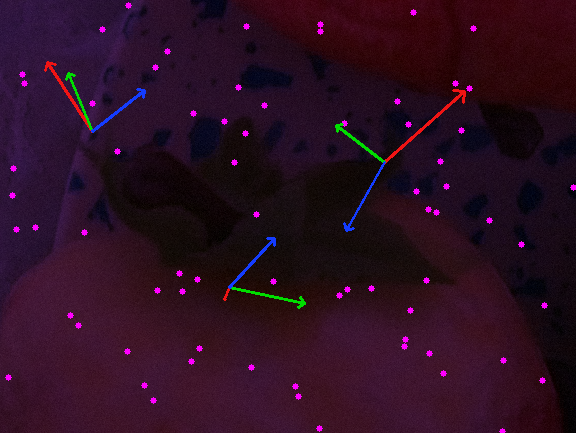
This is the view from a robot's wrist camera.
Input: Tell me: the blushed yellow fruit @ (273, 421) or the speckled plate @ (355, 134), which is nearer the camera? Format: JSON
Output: {"estimate": "blushed yellow fruit"}
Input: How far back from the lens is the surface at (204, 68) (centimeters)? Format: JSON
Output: {"estimate_cm": 10.9}
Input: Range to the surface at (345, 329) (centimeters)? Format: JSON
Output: {"estimate_cm": 7.4}
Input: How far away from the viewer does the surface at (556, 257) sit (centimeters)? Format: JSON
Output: {"estimate_cm": 12.6}
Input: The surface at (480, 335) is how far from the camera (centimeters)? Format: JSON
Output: {"estimate_cm": 7.8}
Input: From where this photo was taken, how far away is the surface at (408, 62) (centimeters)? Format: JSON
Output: {"estimate_cm": 7.0}
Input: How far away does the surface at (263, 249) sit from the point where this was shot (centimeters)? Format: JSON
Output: {"estimate_cm": 7.3}
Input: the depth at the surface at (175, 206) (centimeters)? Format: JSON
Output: {"estimate_cm": 7.2}
